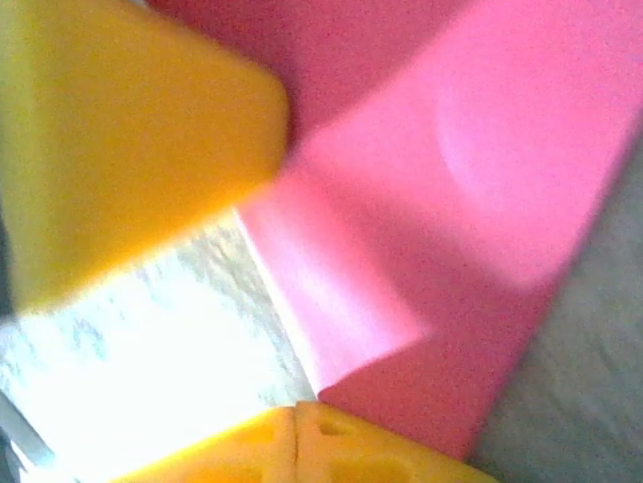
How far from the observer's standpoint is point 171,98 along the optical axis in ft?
0.187

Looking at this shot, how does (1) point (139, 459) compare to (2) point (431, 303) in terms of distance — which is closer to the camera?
(2) point (431, 303)

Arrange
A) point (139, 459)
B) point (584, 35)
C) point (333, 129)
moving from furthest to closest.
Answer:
point (139, 459), point (333, 129), point (584, 35)

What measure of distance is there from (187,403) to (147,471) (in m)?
0.055

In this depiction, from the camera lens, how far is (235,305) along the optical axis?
9.8 cm

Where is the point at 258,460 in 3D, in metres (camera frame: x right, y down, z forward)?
(-0.009, 0.030, 0.071)

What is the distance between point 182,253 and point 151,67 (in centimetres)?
5.6

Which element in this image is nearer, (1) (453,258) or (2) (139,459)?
(1) (453,258)

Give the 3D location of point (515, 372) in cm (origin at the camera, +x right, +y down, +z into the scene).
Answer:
(2.3, 1.6, 6.5)

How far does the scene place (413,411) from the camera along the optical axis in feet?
0.252

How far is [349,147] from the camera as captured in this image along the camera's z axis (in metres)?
0.070

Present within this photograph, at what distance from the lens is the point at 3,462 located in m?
0.288

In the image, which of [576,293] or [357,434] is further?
[357,434]

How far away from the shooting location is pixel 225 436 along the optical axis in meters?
0.079

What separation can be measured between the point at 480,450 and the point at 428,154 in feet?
0.133

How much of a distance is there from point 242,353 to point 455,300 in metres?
0.049

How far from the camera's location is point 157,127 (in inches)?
2.22

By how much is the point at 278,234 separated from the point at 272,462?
0.111 ft

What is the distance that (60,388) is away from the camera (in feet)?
0.600

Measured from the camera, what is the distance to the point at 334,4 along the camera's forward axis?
65 millimetres

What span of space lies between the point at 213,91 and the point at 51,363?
0.522ft

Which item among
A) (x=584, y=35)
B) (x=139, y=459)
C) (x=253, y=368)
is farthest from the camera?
(x=139, y=459)

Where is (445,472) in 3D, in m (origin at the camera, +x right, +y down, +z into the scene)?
(0.016, 0.030, 0.068)
